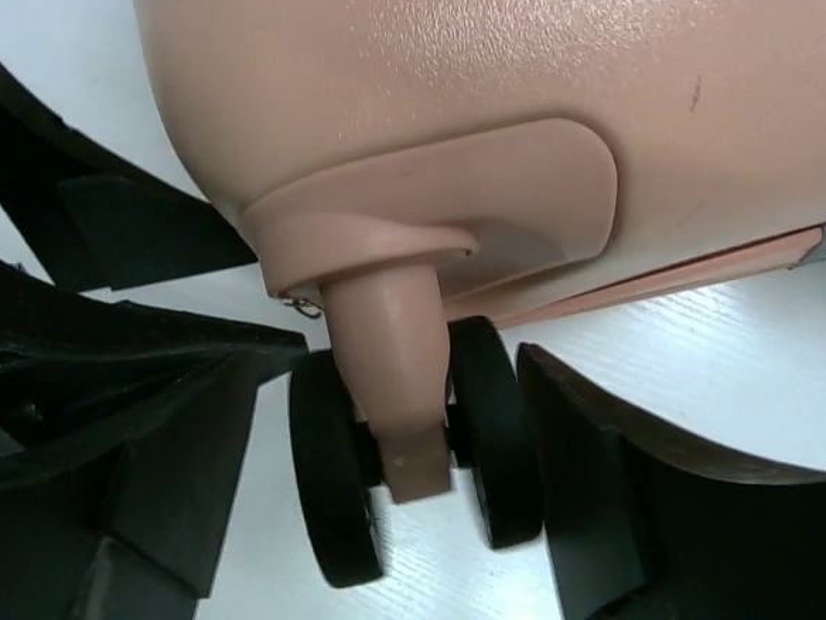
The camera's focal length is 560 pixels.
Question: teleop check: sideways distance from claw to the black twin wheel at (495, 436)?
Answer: right: 23 mm

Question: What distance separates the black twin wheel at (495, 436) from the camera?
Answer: 110 mm

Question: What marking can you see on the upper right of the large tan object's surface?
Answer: There is a short, dark scuff or scratch on it.

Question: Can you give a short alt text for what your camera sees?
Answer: Close-up of a tan plastic object with a caster wheel, lying on a pale surface between black gripper parts.

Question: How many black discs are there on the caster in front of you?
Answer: There are two black discs, one on each side of the caster.

